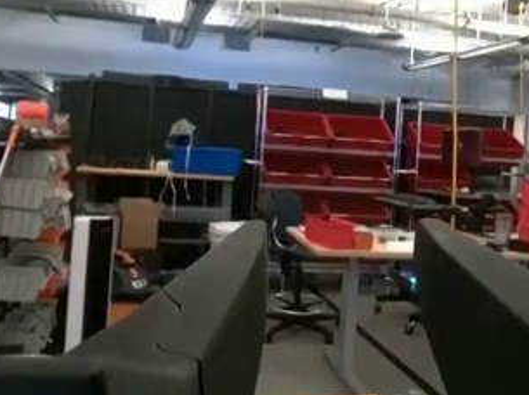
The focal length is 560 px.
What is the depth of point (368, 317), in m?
3.62
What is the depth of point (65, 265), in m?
2.65
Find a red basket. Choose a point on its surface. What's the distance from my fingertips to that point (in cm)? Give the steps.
Where the fingertips would meet: at (340, 241), depth ≈ 10.9 cm
Red basket: at (295, 127), depth ≈ 427.7 cm
Forward = object depth - fingertip depth = 427.7 - 10.9 = 416.8 cm
Right of the fingertips ≈ 6.7 cm
Down from the fingertips ≈ -15.6 cm
Straight-line distance = sqrt(forward^2 + right^2 + down^2) = sqrt(416.8^2 + 6.7^2 + (-15.6)^2) = 417.1 cm
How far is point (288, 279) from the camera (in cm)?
373.6
